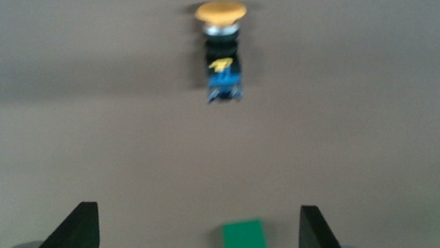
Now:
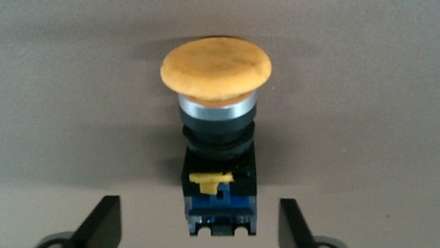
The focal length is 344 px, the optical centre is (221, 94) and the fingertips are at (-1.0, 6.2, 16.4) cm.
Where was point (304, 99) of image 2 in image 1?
[258, 32]
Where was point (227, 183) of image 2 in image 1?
[229, 65]
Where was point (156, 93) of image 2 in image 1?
[187, 32]
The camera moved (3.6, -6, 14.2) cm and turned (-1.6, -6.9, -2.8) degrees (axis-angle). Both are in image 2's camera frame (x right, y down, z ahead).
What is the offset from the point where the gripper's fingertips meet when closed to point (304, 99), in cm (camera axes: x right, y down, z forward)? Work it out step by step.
In image 1: (258, 32)
Lens distortion: small
With the camera's turn undone = (258, 32) rotated by (1.6, 6.9, 2.8) degrees = (304, 24)
Shift in y = 24 - 99 = -75 px
Pixels from centre = 24 - 94 = -70 px
Depth = (focal length * move down - pixels from centre * move ahead) / shift = (344 * (-6) - (-70) * 14.2) / (-75) = (-2064 - (-994)) / (-75) = -1070 / (-75) = 14.3 cm
Right of the camera = (x - centre x) * depth / focal length = (304 - 221) * 14.3 / 344 = 3.5 cm
Down from the camera = (y - centre y) * depth / focal length = (99 - 94) * 14.3 / 344 = 0.2 cm
From the fingertips = (right, down, depth) - fingertips = (3.5, 0.2, 14.3) - (-1.0, 6.2, 16.4) = (4.5, -6.0, -2.1) cm
Between the fingers? no
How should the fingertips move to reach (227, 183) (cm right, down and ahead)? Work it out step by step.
In image 1: (229, 65)
Lens distortion: small
With the camera's turn undone = (229, 65) rotated by (1.6, 6.9, 2.8) degrees = (273, 56)
Shift in y = 56 - 183 = -127 px
Pixels from centre = 56 - 94 = -38 px
Depth = (focal length * move down - pixels from centre * move ahead) / shift = (344 * (-6) - (-38) * 14.2) / (-127) = (-2064 - (-539.6)) / (-127) = -1524.4 / (-127) = 12.0 cm
Right of the camera = (x - centre x) * depth / focal length = (227 - 221) * 12.0 / 344 = 0.2 cm
Down from the camera = (y - centre y) * depth / focal length = (183 - 94) * 12.0 / 344 = 3.1 cm
From the fingertips = (right, down, depth) - fingertips = (0.2, 3.1, 12.0) - (-1.0, 6.2, 16.4) = (1.2, -3.1, -4.4) cm
Between the fingers? no
